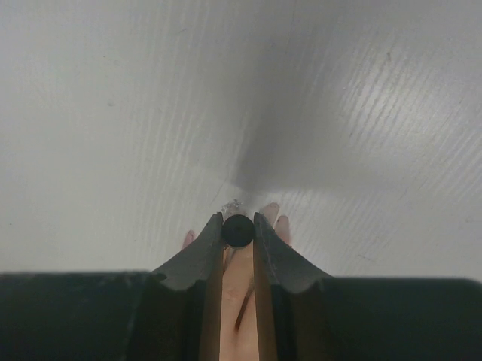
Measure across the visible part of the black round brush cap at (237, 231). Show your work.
Physical size ≈ 1.5 cm
Endpoints: (237, 214), (237, 247)
Size in the image = 247 − 214 = 33 px
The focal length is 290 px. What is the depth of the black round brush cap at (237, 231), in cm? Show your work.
Depth = focal length × physical size / size in the image = 290 × 1.5 / 33 = 13.2 cm
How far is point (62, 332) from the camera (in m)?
0.030
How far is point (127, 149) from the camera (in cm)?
17.3
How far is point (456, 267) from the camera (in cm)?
16.3
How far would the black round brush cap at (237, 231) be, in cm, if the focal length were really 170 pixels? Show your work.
Depth = focal length × physical size / size in the image = 170 × 1.5 / 33 = 7.7 cm
